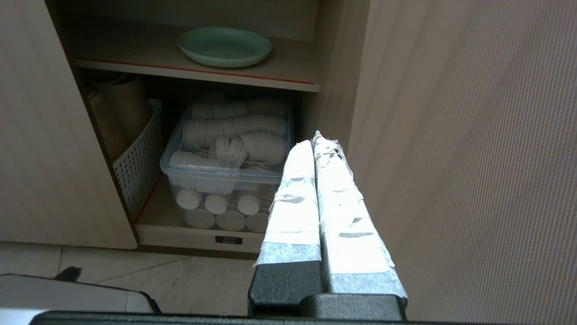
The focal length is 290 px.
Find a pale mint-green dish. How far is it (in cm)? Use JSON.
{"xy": [224, 46], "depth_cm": 66.7}
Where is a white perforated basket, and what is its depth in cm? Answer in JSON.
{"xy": [138, 157], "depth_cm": 76.4}
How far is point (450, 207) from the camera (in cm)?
18.2
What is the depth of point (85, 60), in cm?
55.2
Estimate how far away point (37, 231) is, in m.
0.708
